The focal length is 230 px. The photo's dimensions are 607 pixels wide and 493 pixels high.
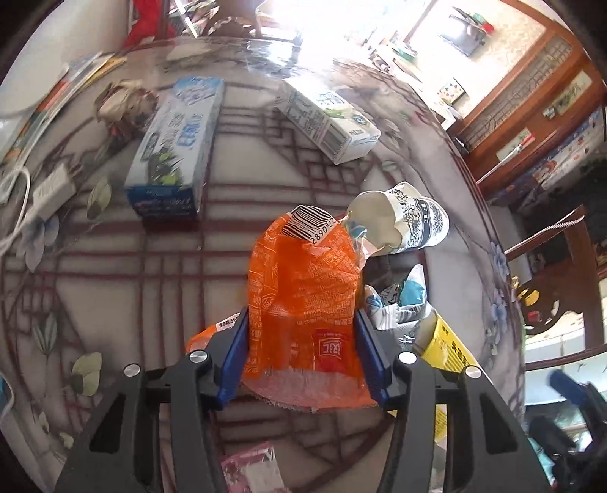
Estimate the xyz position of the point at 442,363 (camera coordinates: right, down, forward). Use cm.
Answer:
(8.5, 6.6, 11.4)

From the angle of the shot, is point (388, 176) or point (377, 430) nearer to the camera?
point (377, 430)

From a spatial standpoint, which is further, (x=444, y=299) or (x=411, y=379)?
(x=444, y=299)

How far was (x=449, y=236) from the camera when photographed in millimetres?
236

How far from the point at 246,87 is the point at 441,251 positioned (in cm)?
30.0

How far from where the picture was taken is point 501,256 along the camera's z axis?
275 mm

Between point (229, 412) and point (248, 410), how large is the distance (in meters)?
0.012

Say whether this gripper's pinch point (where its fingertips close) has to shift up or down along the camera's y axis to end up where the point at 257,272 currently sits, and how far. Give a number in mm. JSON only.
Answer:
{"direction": "up", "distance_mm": 27}

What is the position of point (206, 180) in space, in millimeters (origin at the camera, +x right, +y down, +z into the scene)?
(-76, -59, 166)

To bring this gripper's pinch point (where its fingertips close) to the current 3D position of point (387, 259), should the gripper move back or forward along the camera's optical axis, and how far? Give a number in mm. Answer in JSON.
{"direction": "forward", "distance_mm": 61}

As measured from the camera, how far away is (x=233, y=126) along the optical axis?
196mm

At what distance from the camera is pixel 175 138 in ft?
0.419

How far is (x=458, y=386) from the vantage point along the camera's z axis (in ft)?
0.198

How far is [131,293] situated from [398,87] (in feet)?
1.942

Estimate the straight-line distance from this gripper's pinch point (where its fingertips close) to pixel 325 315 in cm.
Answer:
3.2

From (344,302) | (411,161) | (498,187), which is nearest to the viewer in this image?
(344,302)

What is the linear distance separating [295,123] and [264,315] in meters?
0.202

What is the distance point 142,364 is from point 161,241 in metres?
0.083

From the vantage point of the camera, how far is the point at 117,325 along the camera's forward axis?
0.358ft

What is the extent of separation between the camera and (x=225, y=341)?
0.277 ft

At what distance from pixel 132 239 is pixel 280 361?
0.422ft

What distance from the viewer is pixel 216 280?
14.2cm

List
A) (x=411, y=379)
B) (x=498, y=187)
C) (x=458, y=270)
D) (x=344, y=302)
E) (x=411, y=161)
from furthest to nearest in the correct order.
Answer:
(x=498, y=187), (x=411, y=161), (x=458, y=270), (x=344, y=302), (x=411, y=379)

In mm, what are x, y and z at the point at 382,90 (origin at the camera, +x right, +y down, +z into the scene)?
(155, -324, 353)

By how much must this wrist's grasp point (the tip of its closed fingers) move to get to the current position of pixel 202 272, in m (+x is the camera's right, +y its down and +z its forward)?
(-0.065, -0.024, 0.011)

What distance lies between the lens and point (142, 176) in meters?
0.112

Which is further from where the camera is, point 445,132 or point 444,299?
point 445,132
